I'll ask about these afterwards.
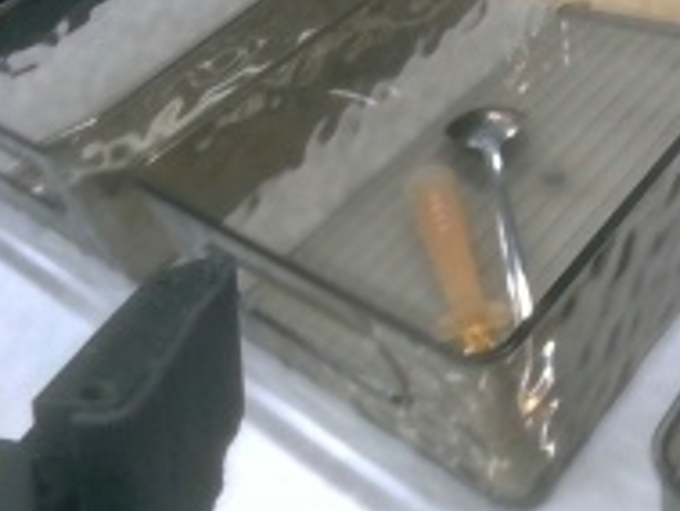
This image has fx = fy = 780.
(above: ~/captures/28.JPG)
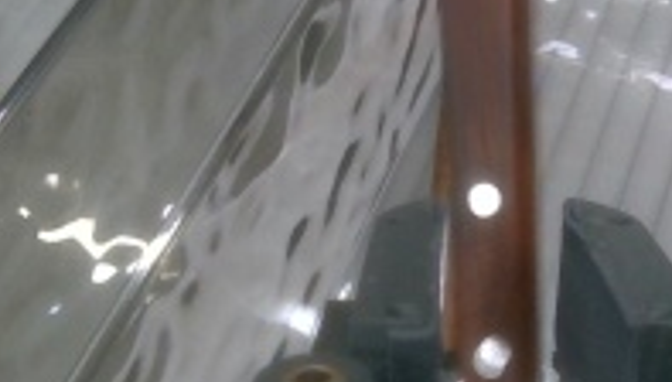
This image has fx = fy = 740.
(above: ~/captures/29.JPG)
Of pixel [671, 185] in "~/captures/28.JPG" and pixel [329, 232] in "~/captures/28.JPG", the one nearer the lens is pixel [671, 185] in "~/captures/28.JPG".
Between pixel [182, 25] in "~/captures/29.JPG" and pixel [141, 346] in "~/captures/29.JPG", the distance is 0.078 meters.
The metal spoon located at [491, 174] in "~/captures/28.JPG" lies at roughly 0.321 meters from the camera.
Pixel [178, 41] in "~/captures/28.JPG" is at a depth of 0.486 meters.
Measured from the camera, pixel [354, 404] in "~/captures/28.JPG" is 0.259 meters away.
